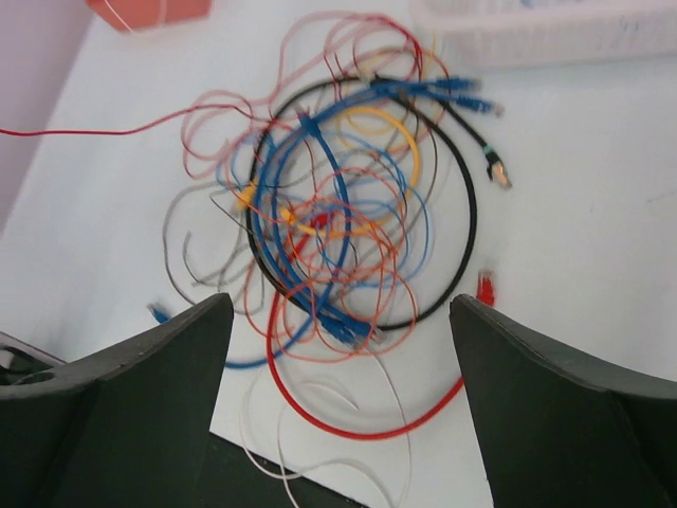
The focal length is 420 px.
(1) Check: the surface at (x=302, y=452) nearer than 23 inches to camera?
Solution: yes
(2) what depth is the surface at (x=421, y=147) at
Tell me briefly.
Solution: Somewhere near 16.3 inches.
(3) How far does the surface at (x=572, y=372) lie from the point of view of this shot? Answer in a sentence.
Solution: It's roughly 3.1 inches from the lens.
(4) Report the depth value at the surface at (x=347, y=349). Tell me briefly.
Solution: 15.2 inches.
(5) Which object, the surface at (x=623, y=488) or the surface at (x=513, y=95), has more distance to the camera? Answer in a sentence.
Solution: The surface at (x=513, y=95) is deeper.
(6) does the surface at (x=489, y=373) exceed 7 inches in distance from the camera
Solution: no
